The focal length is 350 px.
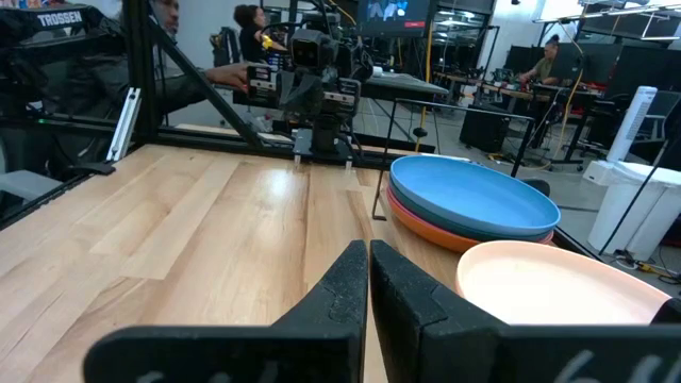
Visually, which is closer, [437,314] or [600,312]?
[437,314]

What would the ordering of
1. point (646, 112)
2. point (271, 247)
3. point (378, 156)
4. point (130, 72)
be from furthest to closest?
point (646, 112) > point (378, 156) > point (130, 72) > point (271, 247)

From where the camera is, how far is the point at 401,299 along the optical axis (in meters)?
0.070

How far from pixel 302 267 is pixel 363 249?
0.303m

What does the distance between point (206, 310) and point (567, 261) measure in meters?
0.331

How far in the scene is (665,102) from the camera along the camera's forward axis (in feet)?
11.723

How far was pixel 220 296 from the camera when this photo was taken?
328mm

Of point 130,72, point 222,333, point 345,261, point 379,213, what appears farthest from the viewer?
point 130,72

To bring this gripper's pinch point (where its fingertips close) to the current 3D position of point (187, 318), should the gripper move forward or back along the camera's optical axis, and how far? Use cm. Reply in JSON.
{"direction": "forward", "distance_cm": 18.8}

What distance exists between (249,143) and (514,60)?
5070 mm

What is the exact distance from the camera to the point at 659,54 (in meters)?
3.774

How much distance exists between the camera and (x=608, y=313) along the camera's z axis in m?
0.273

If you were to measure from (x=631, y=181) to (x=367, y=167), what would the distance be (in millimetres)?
2323

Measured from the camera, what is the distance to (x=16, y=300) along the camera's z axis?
0.290 meters

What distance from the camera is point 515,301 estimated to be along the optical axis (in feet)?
0.936

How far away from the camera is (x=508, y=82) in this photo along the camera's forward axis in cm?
472.2

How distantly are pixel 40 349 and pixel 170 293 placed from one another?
0.096m

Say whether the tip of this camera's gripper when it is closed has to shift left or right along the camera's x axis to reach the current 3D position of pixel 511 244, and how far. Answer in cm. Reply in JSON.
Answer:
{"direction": "right", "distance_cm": 14.8}

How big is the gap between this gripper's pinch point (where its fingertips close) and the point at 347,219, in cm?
40.2

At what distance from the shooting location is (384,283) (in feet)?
0.270

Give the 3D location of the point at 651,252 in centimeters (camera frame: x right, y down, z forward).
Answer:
(212.2, 39.6, 230.4)

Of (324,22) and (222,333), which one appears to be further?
(324,22)

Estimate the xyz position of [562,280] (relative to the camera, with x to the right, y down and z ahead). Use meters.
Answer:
(0.199, 0.077, 0.303)

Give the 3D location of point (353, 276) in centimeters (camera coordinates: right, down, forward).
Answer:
(0.4, 1.9, 7.9)

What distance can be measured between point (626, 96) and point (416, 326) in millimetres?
4978

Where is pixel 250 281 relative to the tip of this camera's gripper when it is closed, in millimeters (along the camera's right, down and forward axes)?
(-100, 71, 244)

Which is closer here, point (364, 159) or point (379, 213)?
point (379, 213)
